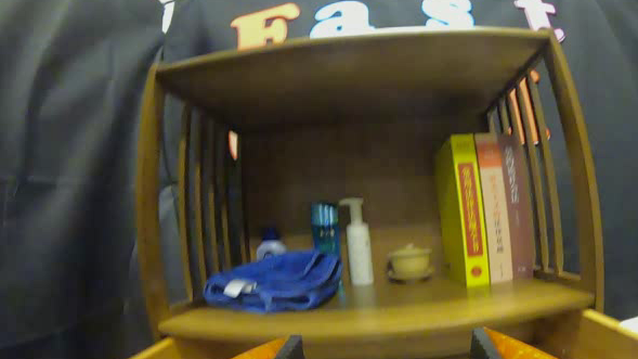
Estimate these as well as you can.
### Give me the depth of the white pump bottle at x=357, y=241.
The depth is 66.7 centimetres.

### How far away from the viewer does the little tan lidded pot at x=409, y=260 sit?
About 61.6 centimetres.

### Can you tell me which is farther away, the small blue-capped bottle at x=271, y=242 or the point at x=460, y=152?
The small blue-capped bottle at x=271, y=242 is the farther one.

